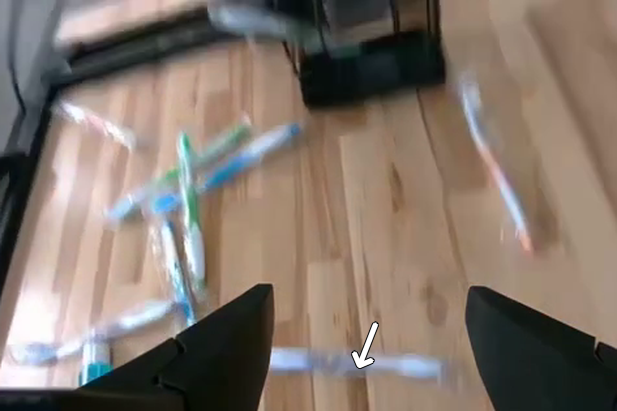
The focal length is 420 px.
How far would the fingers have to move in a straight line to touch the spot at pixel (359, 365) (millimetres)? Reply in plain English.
The spot at pixel (359, 365) sits 249 mm from the gripper's fingertips.
